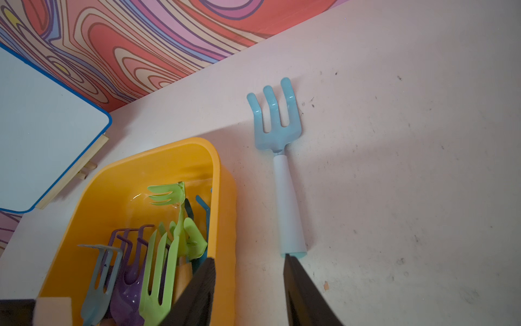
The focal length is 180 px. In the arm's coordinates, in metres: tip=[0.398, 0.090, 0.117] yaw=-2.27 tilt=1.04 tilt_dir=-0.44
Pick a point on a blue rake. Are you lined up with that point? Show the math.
Blue rake: at (278, 124)
Spot straight below the gripper: (296, 271)
Gap right in the image ≈ -0.006 m
Gap up in the image ≈ 0.165 m
Image right, in the arm's axes = (cos(yaw), sin(yaw)) = (cos(-2.27), sin(-2.27)) = (-0.644, -0.765)
Image up, in the arm's axes = (-sin(yaw), cos(yaw)) = (0.765, -0.644)
Move = gap right × image right + gap up × image up = -0.006 × (-0.644, -0.765) + 0.165 × (0.765, -0.644) = (0.130, -0.102) m
Target = tip + move = (0.398, 0.090) + (0.130, -0.102) = (0.528, -0.012) m
Length of the move = √(0.130² + (-0.102)²) = 0.165 m
Lined up (within 0.02 m)? 0.165 ≥ 0.02, so no
